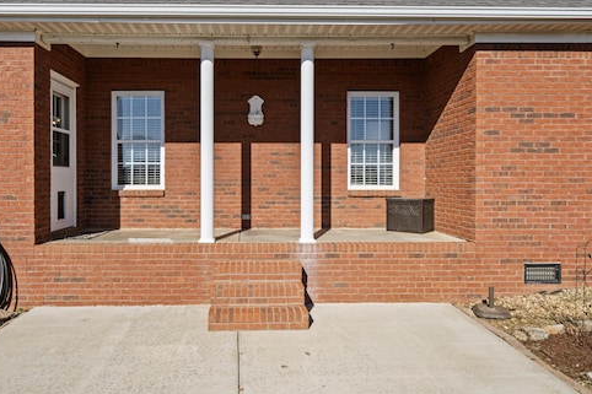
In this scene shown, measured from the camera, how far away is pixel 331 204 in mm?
8574

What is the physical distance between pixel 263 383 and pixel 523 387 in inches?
87.4

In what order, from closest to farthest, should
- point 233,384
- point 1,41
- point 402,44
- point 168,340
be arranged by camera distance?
1. point 233,384
2. point 168,340
3. point 1,41
4. point 402,44

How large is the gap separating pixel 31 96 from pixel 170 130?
2607 millimetres

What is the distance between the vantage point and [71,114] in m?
7.80

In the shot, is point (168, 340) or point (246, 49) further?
point (246, 49)

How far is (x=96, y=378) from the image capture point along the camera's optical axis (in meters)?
4.14

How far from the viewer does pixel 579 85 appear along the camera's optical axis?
6.80 m

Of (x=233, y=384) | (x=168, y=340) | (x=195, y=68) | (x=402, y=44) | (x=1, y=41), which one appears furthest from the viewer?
(x=195, y=68)

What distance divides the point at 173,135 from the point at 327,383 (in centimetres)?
553

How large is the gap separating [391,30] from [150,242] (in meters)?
4.52

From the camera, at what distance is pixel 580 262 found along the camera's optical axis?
272 inches

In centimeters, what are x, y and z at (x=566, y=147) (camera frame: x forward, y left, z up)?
(681, -373, 69)

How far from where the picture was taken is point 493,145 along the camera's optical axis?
6694 millimetres

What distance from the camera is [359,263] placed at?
6.52 m

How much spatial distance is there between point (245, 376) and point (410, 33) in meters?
5.13

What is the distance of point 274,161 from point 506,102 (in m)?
3.80

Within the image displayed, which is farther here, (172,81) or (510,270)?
(172,81)

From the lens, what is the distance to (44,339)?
16.5 ft

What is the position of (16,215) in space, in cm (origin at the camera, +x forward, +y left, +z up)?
(606, 374, -25)

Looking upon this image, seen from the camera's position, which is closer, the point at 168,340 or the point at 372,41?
the point at 168,340

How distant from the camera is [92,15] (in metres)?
5.73

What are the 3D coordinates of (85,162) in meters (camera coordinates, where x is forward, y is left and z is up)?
(8.17, 3.78, 0.62)
